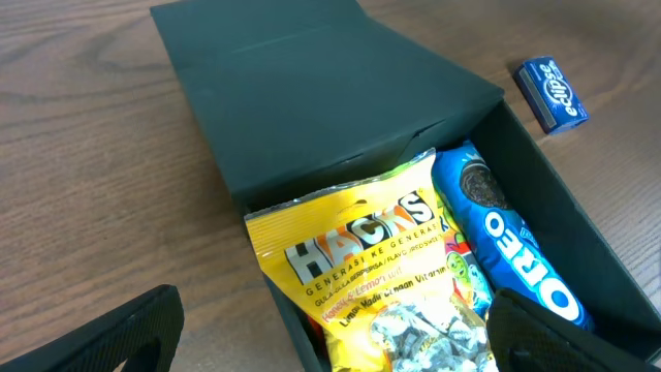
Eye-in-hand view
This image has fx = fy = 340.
Give me the position of the small blue packet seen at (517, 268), taking the gripper's closed fingertip point as the reference, in inches along the camera axes (x right, y down, z forward).
(5.1, 0.9, 5.4)

